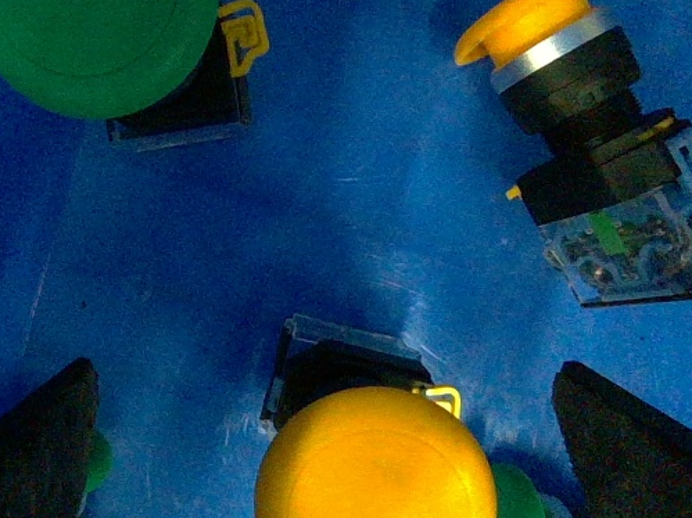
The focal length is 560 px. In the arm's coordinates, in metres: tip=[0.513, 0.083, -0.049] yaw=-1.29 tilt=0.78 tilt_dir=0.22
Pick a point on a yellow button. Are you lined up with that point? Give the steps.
Yellow button: at (375, 495)
Spot straight below the gripper: (291, 376)
Offset right in the picture: about 0.007 m
Offset up in the picture: about -0.019 m
Picture right, in the arm's axes = (cos(yaw), sin(yaw)) = (cos(-1.29), sin(-1.29)) = (0.277, -0.961)
Picture up, in the arm's axes = (-sin(yaw), cos(yaw)) = (0.961, 0.277)
Move = offset right * picture right + offset up * picture up = 0.007 * (0.277, -0.961) + (-0.019) * (0.961, 0.277) = (-0.016, -0.012) m
Target = tip + move = (0.513, 0.083) + (-0.016, -0.012) = (0.497, 0.071) m
Distance to move = sqrt((-0.016)^2 + (-0.012)^2) = 0.02000 m
Lined up (within 0.02 m)? 0.02000 >= 0.02, so no
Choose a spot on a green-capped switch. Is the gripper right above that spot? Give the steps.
Green-capped switch: at (94, 11)
Spot straight below the gripper: (291, 376)
Offset right in the picture: about -0.038 m
Offset up in the picture: about 0.053 m
Picture right, in the arm's axes = (cos(yaw), sin(yaw)) = (cos(-1.29), sin(-1.29)) = (0.277, -0.961)
Picture up, in the arm's axes = (-sin(yaw), cos(yaw)) = (0.961, 0.277)
Move = offset right * picture right + offset up * picture up = -0.038 * (0.277, -0.961) + 0.053 * (0.961, 0.277) = (0.040, 0.051) m
Target = tip + move = (0.513, 0.083) + (0.040, 0.051) = (0.553, 0.134) m
Distance to move = sqrt(0.040^2 + 0.051^2) = 0.065 m
Lined up (within 0.02 m)? 0.065 >= 0.02, so no
